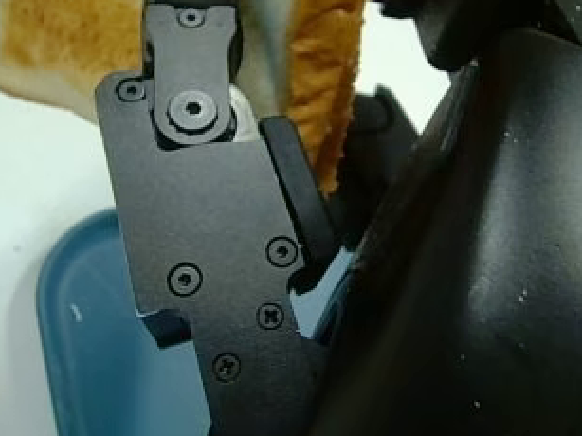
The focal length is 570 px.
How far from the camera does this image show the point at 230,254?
72mm

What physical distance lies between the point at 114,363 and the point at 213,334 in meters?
0.158

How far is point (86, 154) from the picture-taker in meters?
0.244

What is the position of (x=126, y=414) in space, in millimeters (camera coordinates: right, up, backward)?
(-57, -67, -209)

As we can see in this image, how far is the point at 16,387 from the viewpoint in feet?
0.653

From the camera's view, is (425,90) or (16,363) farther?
(425,90)

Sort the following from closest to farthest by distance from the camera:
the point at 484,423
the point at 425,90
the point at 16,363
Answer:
the point at 484,423
the point at 16,363
the point at 425,90

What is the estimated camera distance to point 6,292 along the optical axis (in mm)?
209

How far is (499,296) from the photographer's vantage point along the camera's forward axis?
0.057 meters

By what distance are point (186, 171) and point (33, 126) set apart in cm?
19.0

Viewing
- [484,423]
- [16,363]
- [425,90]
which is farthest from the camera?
[425,90]

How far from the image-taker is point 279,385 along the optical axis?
0.068 m

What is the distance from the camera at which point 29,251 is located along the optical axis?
0.715 ft

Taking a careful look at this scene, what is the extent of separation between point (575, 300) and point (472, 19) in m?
0.055

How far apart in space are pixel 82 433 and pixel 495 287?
179 mm

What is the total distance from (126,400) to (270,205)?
160 millimetres

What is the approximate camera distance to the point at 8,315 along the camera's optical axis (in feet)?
0.677

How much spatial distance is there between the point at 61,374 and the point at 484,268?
180 millimetres

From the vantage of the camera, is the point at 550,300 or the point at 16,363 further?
the point at 16,363

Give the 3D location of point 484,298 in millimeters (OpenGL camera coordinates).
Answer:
(19, -8, -57)

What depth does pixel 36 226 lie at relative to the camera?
223 millimetres

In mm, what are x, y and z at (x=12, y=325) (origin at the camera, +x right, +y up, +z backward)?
(-95, -36, -206)
